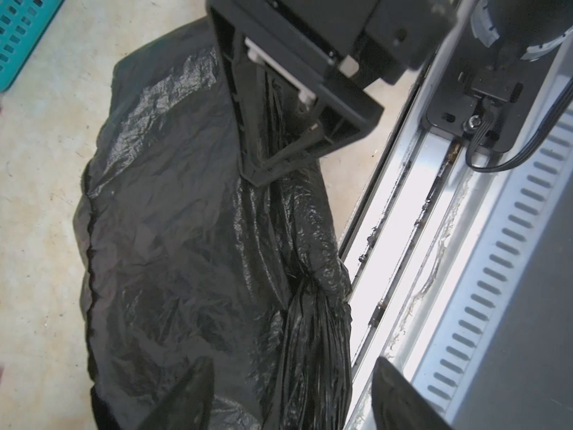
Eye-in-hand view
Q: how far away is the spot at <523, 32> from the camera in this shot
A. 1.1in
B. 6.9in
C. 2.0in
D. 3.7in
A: B.
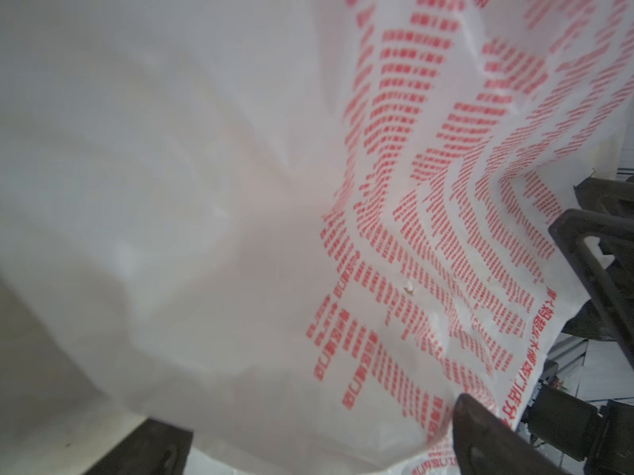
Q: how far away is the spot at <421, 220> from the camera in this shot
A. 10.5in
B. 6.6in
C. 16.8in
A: B.
